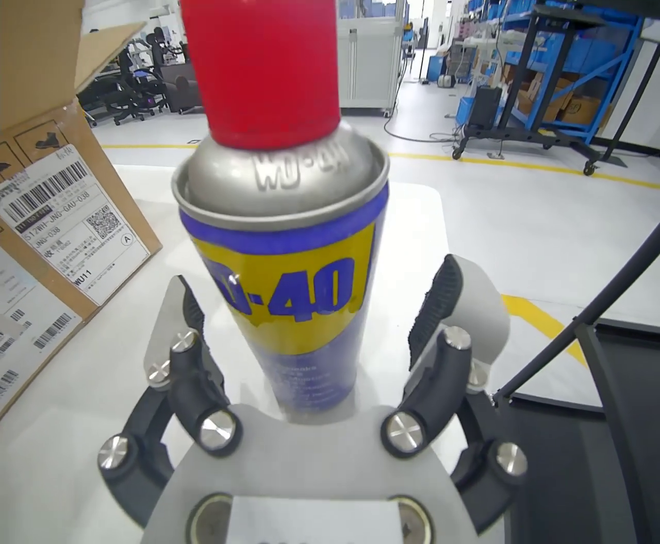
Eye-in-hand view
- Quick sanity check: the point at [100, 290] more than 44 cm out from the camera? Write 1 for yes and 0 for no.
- 0
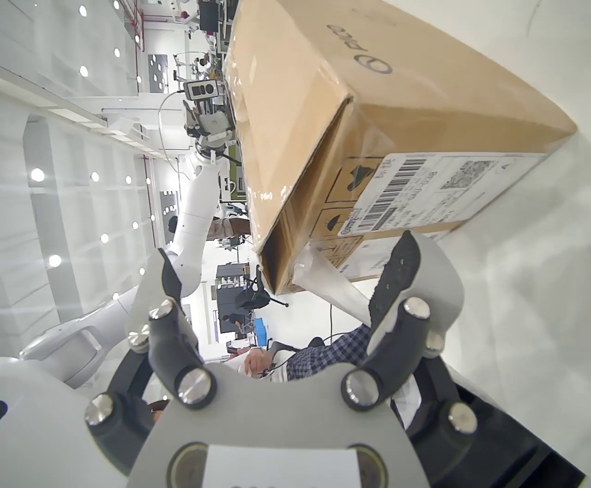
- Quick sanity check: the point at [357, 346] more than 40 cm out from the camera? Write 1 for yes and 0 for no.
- 1
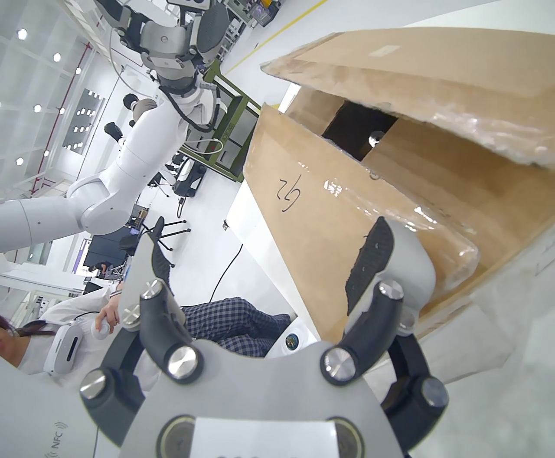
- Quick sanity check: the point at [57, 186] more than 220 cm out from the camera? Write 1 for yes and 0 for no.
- 1
